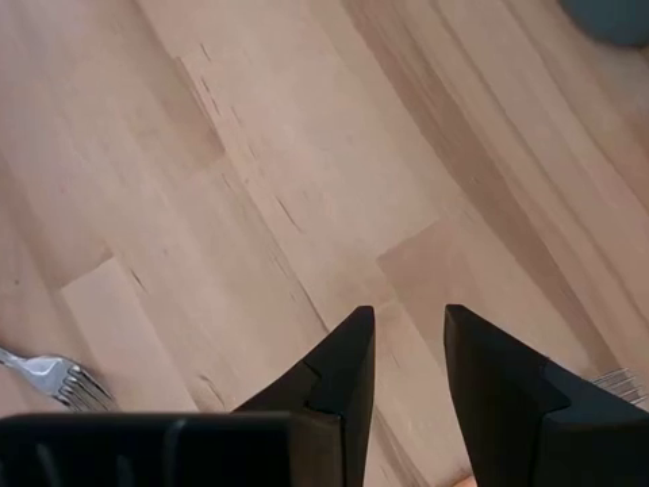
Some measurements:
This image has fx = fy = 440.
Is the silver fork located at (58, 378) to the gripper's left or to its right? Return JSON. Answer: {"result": "left"}
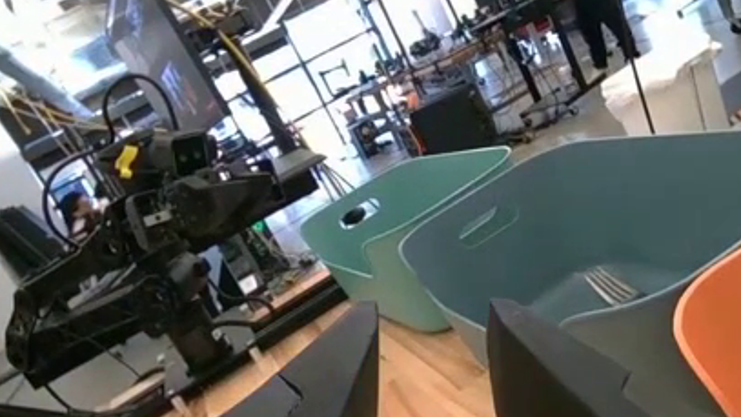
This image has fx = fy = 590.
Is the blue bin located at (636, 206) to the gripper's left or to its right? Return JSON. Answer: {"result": "right"}
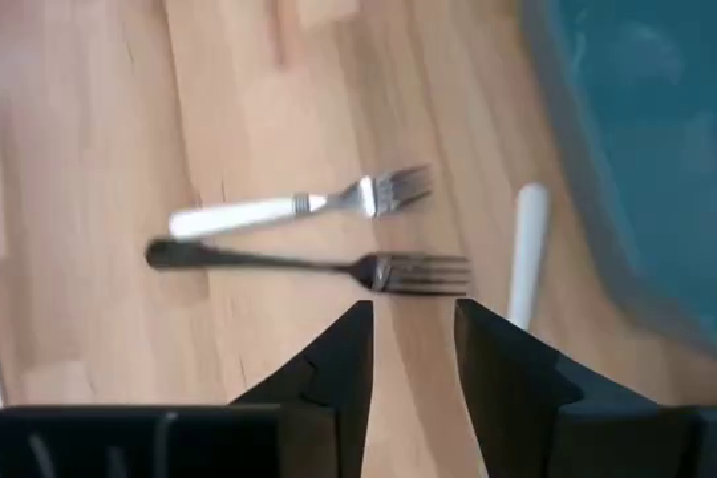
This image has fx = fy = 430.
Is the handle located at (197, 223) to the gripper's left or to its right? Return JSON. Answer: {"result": "left"}
